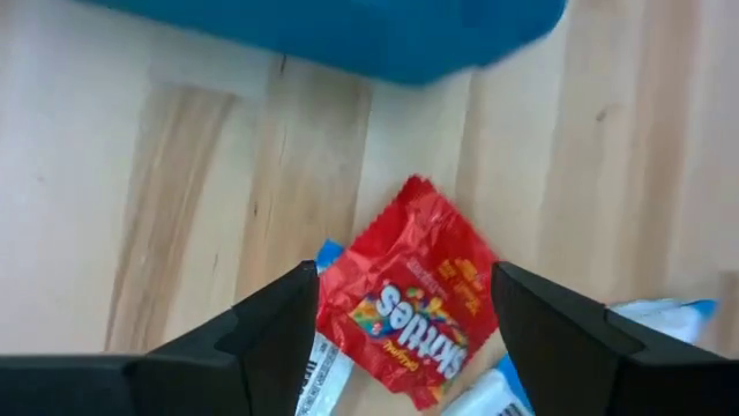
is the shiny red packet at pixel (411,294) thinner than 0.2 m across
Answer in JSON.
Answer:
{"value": true}
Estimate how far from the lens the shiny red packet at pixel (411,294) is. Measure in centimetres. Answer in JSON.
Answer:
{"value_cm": 14.5}
